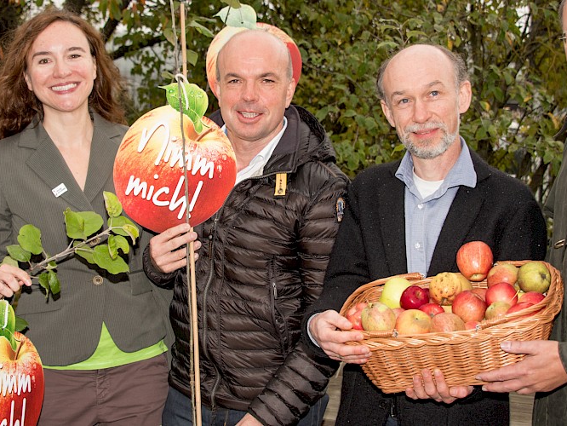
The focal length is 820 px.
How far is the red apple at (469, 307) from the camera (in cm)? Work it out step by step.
Opposite edges: (451, 307), (486, 307)
True span ≈ 9.0 cm
Apparent span = 486 - 451 = 35 px
Depth = focal length × true span / apparent span = 820 × 9.0 / 35 = 210.9 cm
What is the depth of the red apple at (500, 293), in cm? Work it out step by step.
Opposite edges: (485, 294), (516, 294)
True span ≈ 7.9 cm
Apparent span = 516 - 485 = 31 px
Depth = focal length × true span / apparent span = 820 × 7.9 / 31 = 209.0 cm
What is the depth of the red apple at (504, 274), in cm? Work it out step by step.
Opposite edges: (487, 275), (517, 275)
True span ≈ 7.9 cm
Apparent span = 517 - 487 = 30 px
Depth = focal length × true span / apparent span = 820 × 7.9 / 30 = 215.9 cm
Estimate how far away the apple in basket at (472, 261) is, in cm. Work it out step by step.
Opposite edges: (475, 241), (475, 281)
True span ≈ 10.9 cm
Apparent span = 281 - 241 = 40 px
Depth = focal length × true span / apparent span = 820 × 10.9 / 40 = 223.4 cm
